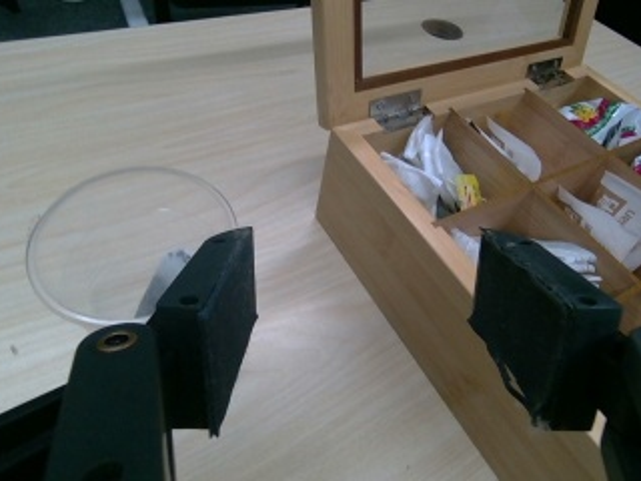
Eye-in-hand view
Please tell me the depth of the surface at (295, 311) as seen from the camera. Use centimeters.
25.0cm
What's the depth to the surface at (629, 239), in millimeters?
232mm
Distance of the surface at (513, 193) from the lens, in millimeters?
224mm
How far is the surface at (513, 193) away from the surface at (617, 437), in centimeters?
17.7cm
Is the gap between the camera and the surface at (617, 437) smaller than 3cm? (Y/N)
N
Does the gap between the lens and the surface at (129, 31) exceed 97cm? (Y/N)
N
